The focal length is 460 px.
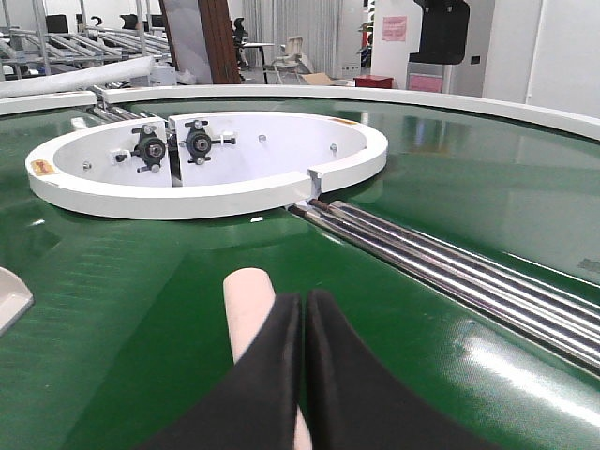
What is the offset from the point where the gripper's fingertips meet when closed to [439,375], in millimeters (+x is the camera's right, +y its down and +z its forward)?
(104, 96, 230)

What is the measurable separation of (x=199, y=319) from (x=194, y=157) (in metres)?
0.756

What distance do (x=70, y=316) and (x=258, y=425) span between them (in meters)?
0.419

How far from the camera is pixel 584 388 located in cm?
33.6

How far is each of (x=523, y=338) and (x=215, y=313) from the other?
0.876 ft

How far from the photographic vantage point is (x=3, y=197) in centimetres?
70.6

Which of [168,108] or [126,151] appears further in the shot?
[168,108]

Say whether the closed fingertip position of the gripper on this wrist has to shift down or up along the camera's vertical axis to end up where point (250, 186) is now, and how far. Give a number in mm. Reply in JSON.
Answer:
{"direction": "up", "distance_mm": 61}

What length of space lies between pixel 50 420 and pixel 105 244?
0.271m

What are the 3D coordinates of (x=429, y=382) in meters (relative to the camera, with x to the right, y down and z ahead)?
(0.095, 0.129, 0.344)

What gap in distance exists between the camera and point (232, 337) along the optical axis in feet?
1.024

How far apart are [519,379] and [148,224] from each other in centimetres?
45.4

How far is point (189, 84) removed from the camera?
2.181 meters

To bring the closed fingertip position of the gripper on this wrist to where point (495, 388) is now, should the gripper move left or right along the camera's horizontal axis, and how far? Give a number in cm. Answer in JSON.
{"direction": "right", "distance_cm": 14.1}

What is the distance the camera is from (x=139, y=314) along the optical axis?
425 mm

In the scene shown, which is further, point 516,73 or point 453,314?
point 516,73

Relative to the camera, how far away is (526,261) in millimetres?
522

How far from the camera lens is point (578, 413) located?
0.315 m

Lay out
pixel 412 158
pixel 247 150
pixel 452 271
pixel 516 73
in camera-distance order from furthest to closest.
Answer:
pixel 516 73 > pixel 247 150 > pixel 412 158 > pixel 452 271

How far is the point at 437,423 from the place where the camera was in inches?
2.54

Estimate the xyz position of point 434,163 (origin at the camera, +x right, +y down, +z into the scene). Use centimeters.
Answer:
(25.5, -8.5, 88.4)

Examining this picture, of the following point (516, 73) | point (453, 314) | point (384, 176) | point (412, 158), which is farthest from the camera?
point (516, 73)

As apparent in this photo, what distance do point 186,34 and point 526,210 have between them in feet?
6.191

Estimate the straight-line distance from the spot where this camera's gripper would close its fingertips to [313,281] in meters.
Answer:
0.360

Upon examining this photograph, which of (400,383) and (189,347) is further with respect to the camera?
(189,347)

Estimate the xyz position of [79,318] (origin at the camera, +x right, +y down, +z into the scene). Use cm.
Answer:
(-19.9, 9.9, 42.0)

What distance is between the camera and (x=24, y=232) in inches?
23.05
